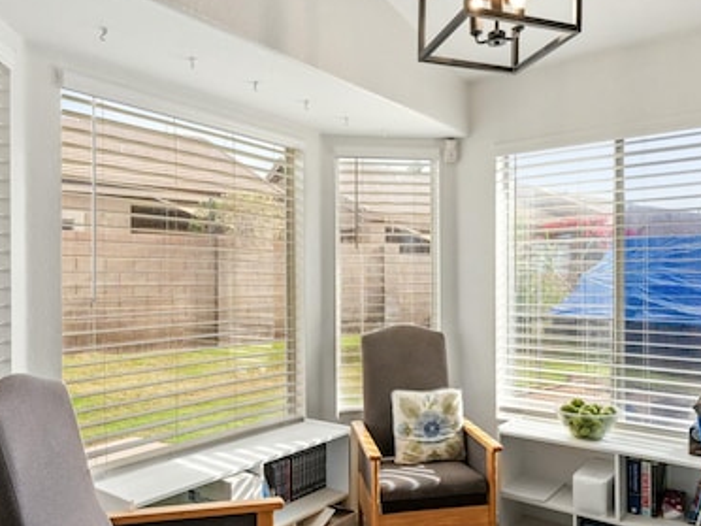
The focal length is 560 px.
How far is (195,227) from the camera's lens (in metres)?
2.73

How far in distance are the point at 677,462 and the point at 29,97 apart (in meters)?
2.99

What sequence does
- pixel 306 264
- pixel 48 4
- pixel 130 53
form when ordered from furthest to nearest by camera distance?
pixel 306 264 > pixel 130 53 > pixel 48 4

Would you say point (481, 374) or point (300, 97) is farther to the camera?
point (481, 374)

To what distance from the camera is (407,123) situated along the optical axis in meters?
3.15

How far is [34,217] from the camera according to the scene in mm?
2173

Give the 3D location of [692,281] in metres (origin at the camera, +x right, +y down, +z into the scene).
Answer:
(1.68, 0.09, 2.61)

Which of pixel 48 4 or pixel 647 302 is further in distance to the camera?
pixel 647 302

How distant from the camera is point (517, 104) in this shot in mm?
3248

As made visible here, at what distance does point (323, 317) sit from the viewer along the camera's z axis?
10.8 feet

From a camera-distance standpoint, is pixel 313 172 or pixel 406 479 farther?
pixel 313 172

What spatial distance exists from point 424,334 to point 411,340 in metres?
0.09

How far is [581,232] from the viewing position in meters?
3.00

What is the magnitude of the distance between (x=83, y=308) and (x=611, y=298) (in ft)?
8.26

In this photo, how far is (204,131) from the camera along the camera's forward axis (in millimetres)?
2803

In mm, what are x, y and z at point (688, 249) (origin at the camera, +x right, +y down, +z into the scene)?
(1664, -62, 2633)

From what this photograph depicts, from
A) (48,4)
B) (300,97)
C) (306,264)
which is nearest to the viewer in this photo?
(48,4)

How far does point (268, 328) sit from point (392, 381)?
0.74m

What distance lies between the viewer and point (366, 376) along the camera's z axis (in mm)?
3043

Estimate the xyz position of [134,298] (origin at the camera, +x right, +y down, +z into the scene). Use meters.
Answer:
(-0.93, 0.17, 2.50)

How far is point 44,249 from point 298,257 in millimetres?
1323

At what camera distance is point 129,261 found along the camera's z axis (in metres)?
2.49

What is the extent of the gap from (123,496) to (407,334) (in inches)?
65.1
